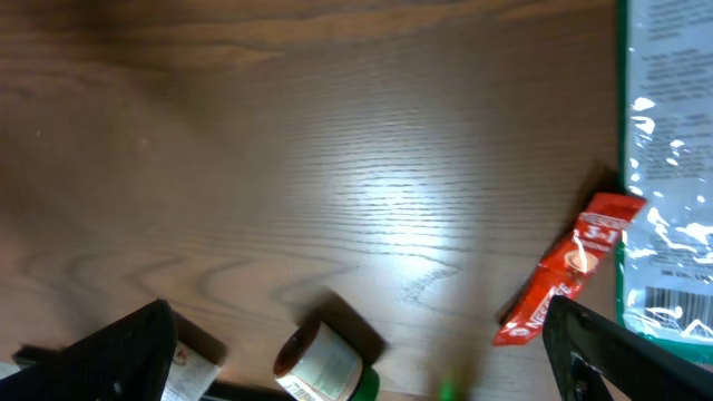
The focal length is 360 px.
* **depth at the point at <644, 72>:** 0.190 meters
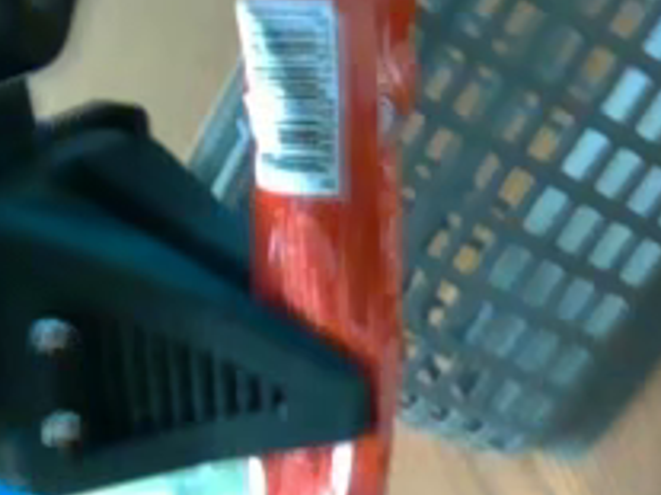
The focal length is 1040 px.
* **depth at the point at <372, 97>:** 0.184 meters
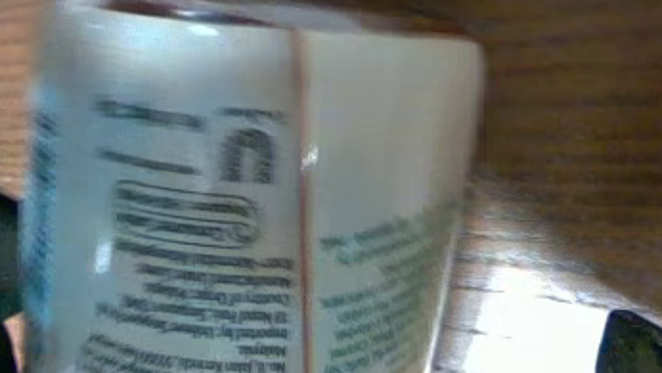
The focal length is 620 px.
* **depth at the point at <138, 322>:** 0.073 meters
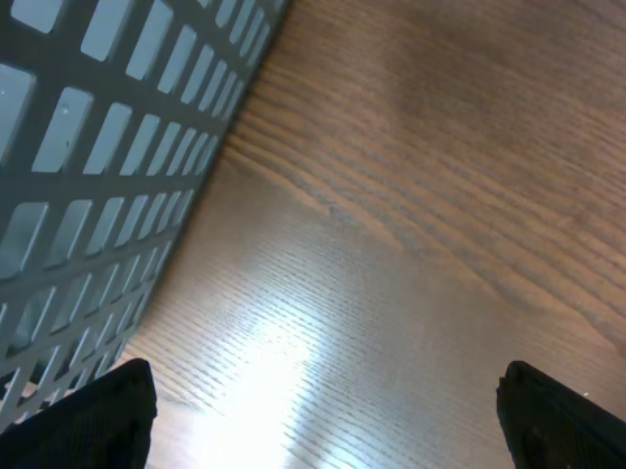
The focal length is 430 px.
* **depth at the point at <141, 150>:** 0.172 meters
